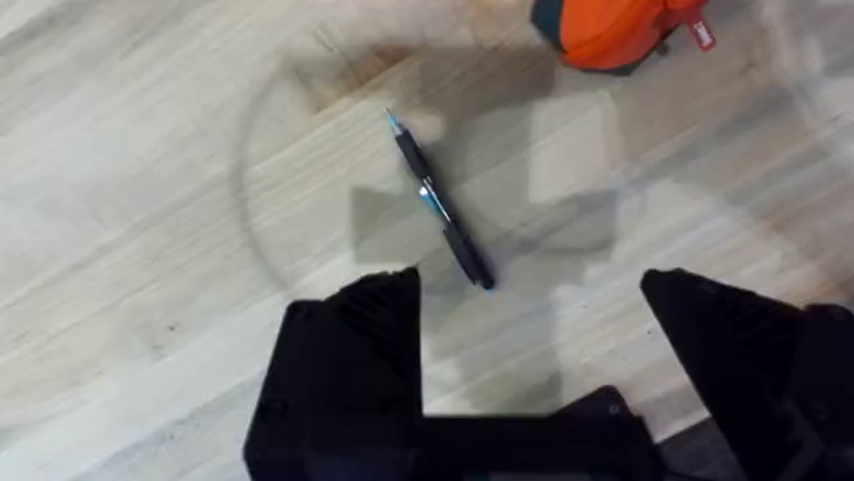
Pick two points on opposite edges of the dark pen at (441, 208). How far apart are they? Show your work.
Real size: about 14.4 cm
Edges: (387, 115), (488, 289)
Size in pixels = sqrt((488 - 387)^2 + (289 - 115)^2) = 201 px
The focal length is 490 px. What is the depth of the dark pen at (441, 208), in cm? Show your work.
Depth = focal length * real size / size in pixels = 490 * 14.4 / 201 = 35.1 cm
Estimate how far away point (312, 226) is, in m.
0.347
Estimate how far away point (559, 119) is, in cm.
33.4
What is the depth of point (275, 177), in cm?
33.7
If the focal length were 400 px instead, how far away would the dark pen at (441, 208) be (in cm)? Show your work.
Depth = focal length * real size / size in pixels = 400 * 14.4 / 201 = 28.7 cm
